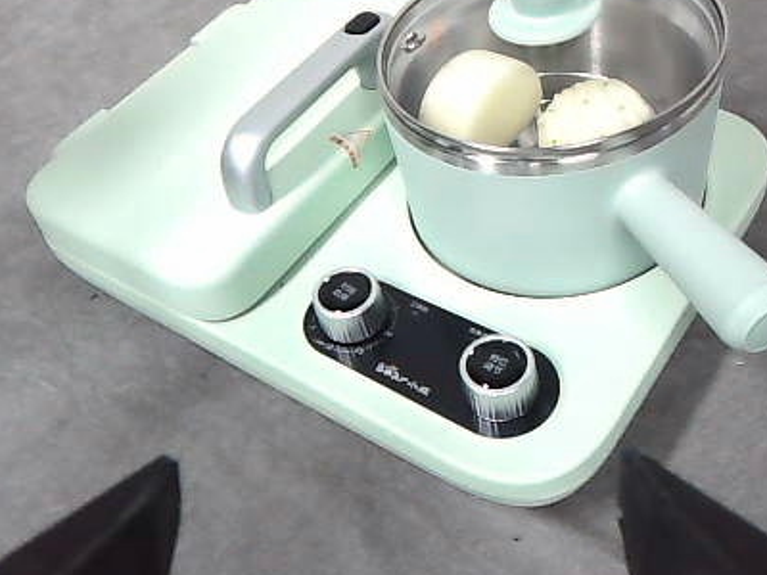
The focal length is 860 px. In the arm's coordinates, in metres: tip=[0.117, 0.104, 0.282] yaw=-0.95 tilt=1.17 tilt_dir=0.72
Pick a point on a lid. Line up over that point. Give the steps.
Lid: pixel (557, 10)
Spot straight below the gripper: below the picture
Gap right in the picture ~ 0.049 m
Gap up in the picture ~ 0.278 m
Picture right, in the arm's axes = (cos(yaw), sin(yaw)) = (cos(-0.95), sin(-0.95)) = (0.582, -0.813)
Picture up, in the arm's axes = (-sin(yaw), cos(yaw)) = (0.813, 0.582)
Move = gap right * picture right + gap up * picture up = 0.049 * (0.582, -0.813) + 0.278 * (0.813, 0.582) = (0.255, 0.122) m
New position = tip + move = (0.117, 0.104) + (0.255, 0.122) = (0.372, 0.226) m
Length of the move = sqrt(0.255**2 + 0.122**2) = 0.283 m
Lined up before moving (within 0.02 m)? 0.283 >= 0.02, so no
